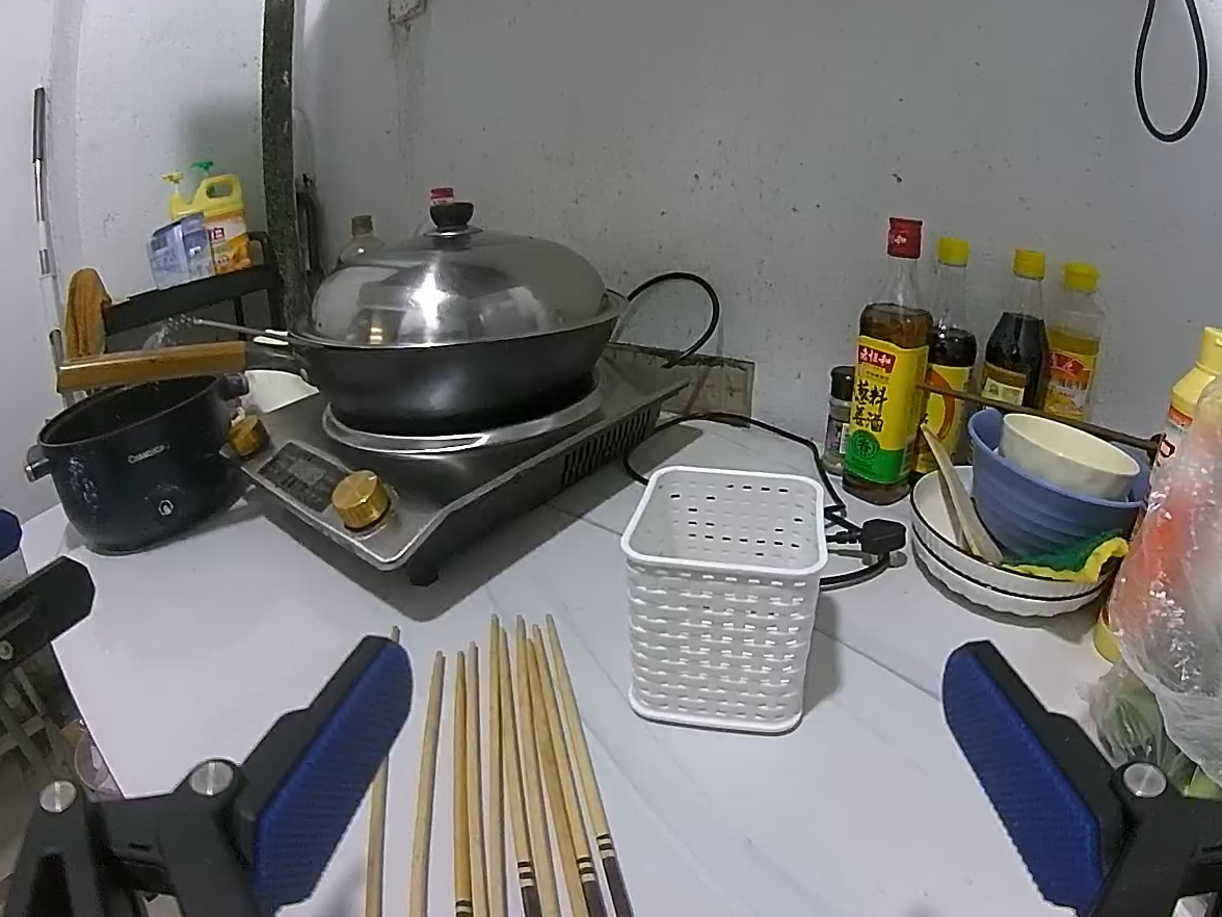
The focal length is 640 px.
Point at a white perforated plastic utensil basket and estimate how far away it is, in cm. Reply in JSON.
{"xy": [725, 597], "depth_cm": 30.0}
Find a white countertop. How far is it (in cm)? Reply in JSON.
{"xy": [767, 883], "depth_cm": 24.8}
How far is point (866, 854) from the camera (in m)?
0.258
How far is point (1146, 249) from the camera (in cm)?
47.3
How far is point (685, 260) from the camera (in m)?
0.734
